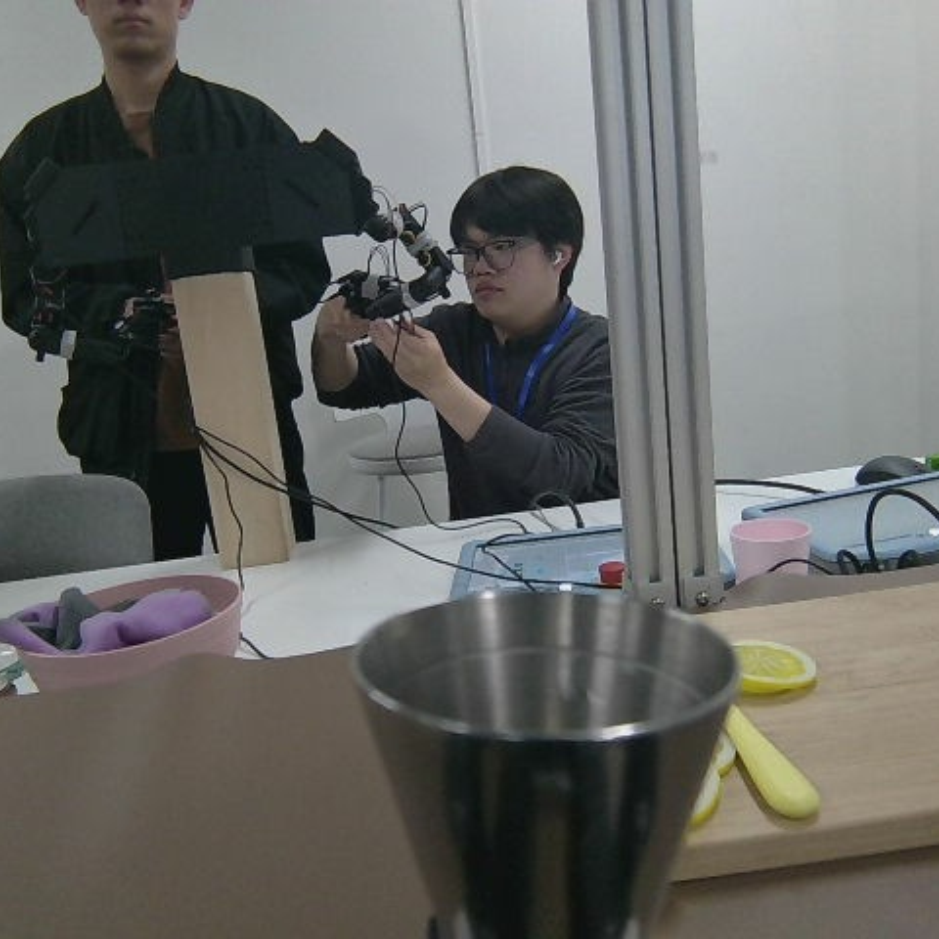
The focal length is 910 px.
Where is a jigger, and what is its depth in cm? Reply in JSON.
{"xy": [585, 699], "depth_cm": 13.3}
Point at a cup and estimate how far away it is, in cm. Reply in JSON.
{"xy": [763, 542], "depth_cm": 85.4}
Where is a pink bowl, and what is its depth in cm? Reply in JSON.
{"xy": [216, 636], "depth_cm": 78.7}
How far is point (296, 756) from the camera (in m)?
0.519
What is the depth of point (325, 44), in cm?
231.5
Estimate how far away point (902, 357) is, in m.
2.666
